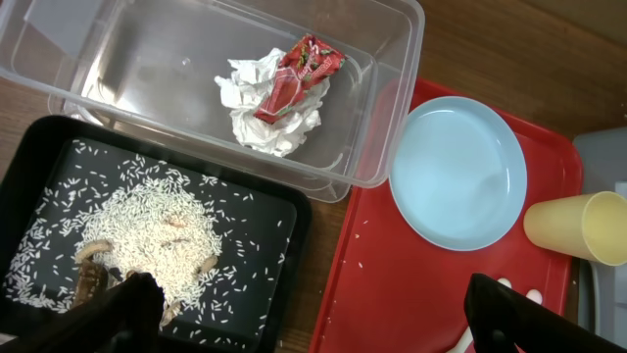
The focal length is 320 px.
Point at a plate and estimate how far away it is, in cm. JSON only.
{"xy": [458, 176], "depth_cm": 39.4}
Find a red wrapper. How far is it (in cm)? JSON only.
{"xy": [312, 62], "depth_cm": 35.2}
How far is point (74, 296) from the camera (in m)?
0.29
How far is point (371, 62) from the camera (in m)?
0.38
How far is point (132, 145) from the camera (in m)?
0.32
